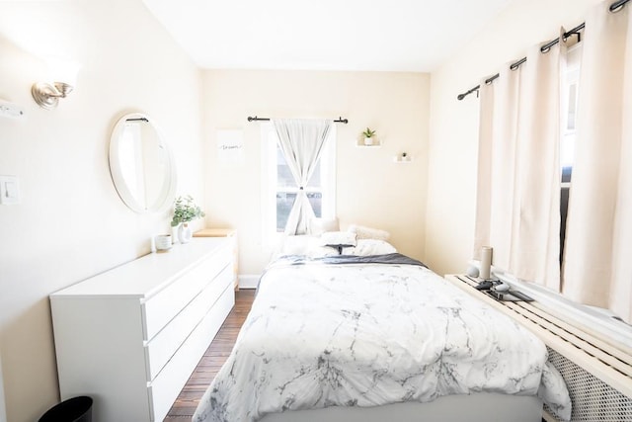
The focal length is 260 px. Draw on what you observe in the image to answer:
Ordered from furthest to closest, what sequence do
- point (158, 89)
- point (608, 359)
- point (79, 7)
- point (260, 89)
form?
point (260, 89) > point (158, 89) > point (79, 7) > point (608, 359)

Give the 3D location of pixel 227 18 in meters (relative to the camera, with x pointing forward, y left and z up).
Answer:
(2.24, 0.75, 1.63)

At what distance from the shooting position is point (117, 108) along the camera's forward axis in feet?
5.82

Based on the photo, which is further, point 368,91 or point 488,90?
point 368,91

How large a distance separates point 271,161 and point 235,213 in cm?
81

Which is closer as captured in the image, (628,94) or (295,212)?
(628,94)

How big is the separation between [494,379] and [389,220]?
228 centimetres

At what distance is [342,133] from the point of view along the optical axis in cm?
332

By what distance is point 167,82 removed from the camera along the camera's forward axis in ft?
7.98

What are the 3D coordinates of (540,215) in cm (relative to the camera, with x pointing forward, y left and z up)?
(163, -138, -3)

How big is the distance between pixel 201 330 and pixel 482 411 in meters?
1.86

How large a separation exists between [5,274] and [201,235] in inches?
72.1

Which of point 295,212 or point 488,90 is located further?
point 295,212

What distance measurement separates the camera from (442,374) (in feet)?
4.15

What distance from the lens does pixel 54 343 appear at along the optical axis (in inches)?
51.3

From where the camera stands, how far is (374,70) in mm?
3244

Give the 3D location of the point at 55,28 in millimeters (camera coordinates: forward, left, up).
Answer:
(1345, 1323, 929)

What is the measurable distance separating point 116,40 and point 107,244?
1.36 metres

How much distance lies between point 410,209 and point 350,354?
8.33 ft

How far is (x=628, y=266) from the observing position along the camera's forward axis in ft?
3.73

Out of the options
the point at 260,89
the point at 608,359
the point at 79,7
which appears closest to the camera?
the point at 608,359

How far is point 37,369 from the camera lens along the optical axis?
123 cm

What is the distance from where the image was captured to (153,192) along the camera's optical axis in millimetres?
2117
